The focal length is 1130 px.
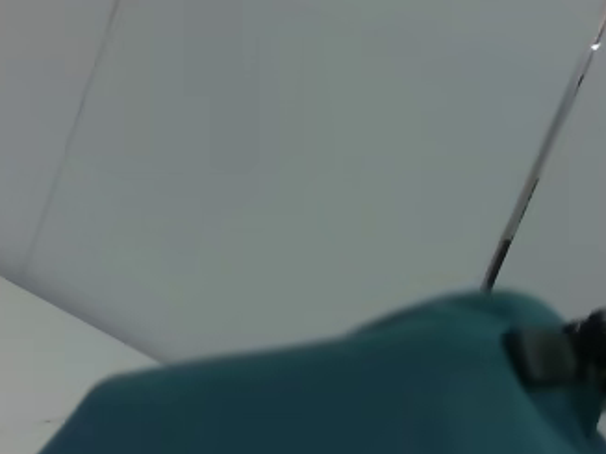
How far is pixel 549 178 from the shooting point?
82.2cm

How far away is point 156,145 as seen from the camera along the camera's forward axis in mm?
946

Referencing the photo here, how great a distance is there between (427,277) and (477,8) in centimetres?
20.1

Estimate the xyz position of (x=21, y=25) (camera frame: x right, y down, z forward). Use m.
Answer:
(-0.250, -0.180, 0.996)

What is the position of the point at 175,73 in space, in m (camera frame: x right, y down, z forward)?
(-0.107, -0.128, 0.939)

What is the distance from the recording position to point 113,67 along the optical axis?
3.154 ft

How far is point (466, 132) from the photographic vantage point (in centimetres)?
84.4

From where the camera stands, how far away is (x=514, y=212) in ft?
2.73

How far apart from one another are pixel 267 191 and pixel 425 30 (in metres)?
0.18

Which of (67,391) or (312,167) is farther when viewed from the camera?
(312,167)

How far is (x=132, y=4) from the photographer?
953 mm

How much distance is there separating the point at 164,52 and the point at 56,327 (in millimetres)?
246

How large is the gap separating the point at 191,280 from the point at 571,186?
12.39 inches

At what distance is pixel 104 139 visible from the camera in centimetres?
96.5

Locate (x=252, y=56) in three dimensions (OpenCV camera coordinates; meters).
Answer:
(-0.040, -0.138, 0.911)

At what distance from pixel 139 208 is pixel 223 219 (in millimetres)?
80

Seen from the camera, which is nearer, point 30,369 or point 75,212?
point 30,369

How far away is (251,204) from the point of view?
914 mm

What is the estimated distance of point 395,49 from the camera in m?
0.86

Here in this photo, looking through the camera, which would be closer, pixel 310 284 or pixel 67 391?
pixel 67 391

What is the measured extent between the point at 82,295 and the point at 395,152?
1.009 ft
